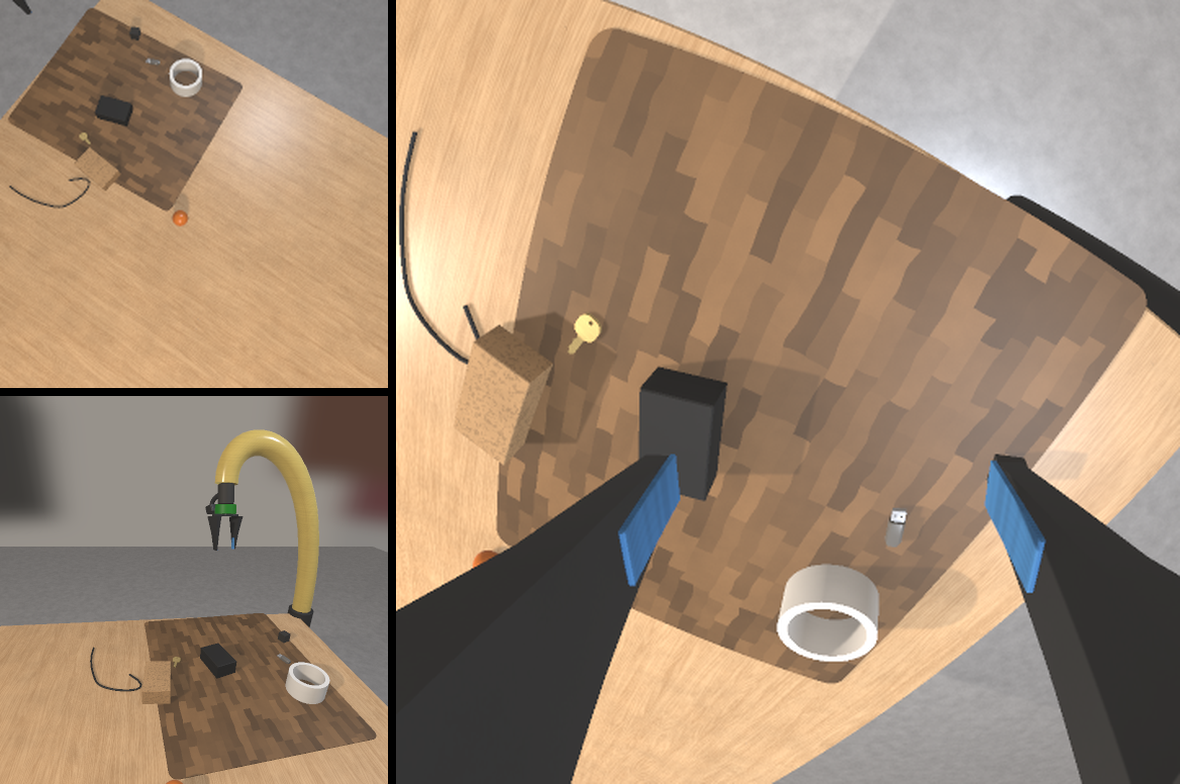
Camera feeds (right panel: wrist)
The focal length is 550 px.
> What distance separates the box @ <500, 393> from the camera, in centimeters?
42.1 cm
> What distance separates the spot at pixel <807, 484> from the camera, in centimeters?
45.7 cm
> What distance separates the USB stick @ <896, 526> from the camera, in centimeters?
45.1 cm
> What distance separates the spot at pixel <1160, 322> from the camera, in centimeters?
33.9 cm
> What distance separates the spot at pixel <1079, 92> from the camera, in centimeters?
100.4 cm
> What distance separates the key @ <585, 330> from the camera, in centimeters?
42.0 cm
